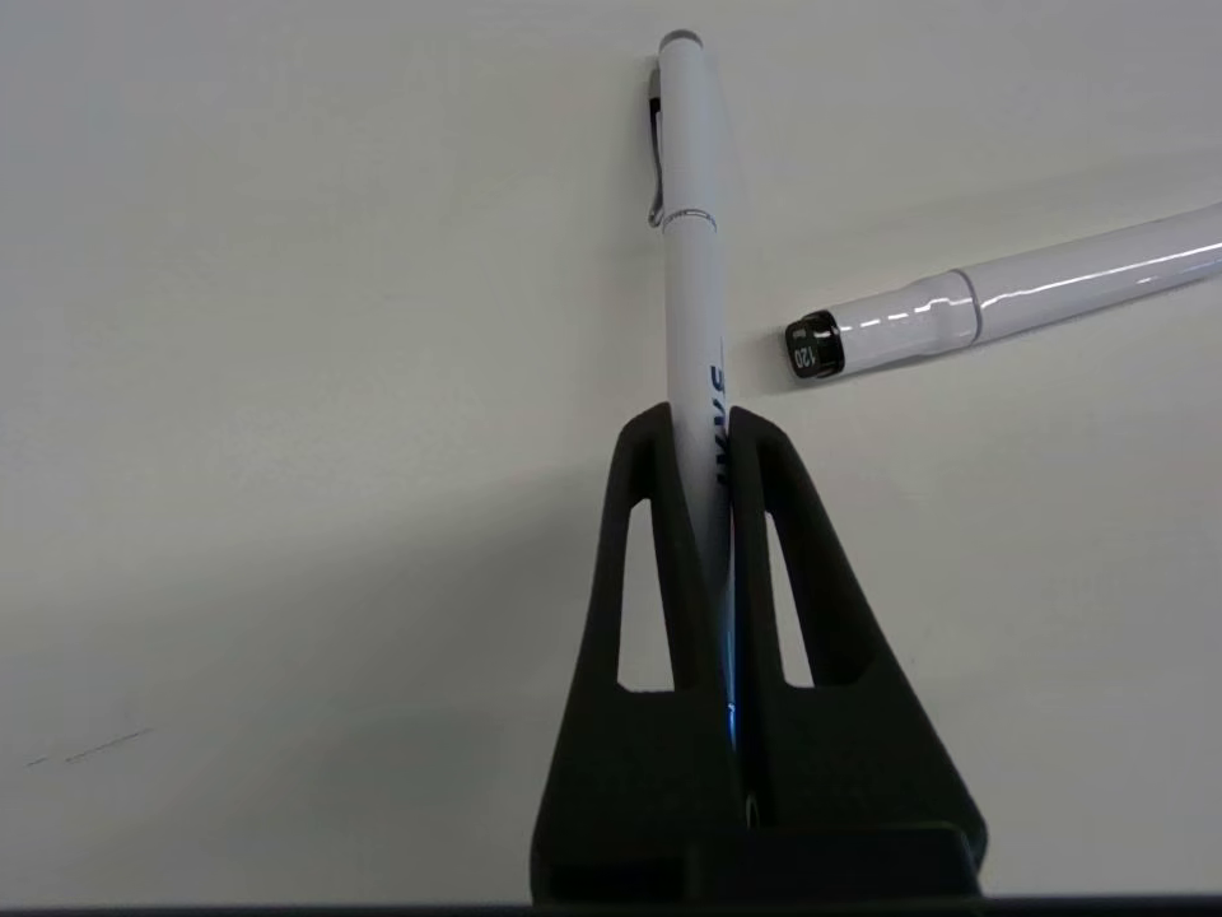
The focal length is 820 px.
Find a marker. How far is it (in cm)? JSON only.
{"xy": [965, 307], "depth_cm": 16.5}
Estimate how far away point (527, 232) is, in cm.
15.4
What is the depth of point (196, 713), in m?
0.131
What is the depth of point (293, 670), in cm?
13.6
